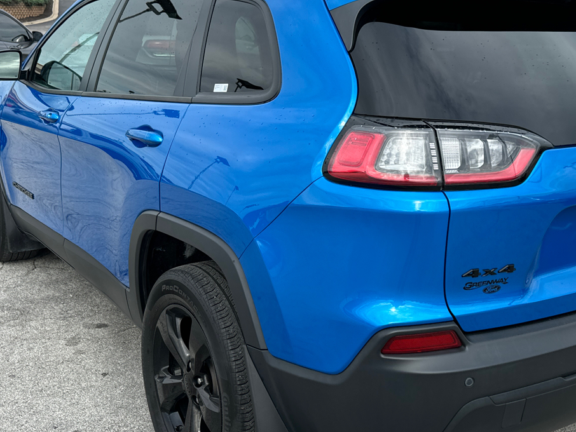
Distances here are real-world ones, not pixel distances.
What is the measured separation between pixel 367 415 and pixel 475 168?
69 cm

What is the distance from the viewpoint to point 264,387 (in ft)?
6.99

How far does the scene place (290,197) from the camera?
6.38 feet

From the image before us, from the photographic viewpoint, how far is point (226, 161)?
85.9 inches

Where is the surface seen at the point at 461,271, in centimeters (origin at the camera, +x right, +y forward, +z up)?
(44, 182, -14)

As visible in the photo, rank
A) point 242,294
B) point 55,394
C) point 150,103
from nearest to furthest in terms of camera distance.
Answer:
point 242,294, point 150,103, point 55,394

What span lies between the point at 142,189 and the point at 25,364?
1.40 meters

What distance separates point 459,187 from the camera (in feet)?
5.88

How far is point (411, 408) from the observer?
6.05ft

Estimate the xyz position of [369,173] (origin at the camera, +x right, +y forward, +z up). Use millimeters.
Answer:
(206, 1823, 108)

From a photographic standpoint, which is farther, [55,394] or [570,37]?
[55,394]

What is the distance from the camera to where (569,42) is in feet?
7.19

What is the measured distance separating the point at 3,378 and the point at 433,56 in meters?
2.53

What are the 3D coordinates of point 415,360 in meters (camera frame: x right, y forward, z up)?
(0.32, 1.81, -0.36)

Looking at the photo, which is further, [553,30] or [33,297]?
[33,297]

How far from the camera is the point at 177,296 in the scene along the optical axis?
95.8 inches

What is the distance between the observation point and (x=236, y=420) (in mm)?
2190

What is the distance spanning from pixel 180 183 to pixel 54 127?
55.7 inches

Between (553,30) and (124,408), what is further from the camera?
(124,408)

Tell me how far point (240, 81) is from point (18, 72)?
7.96 feet

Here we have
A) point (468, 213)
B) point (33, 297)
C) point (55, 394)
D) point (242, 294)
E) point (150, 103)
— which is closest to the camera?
point (468, 213)

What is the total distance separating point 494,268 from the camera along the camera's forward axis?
6.08 feet

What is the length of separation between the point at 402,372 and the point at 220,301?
0.66 meters
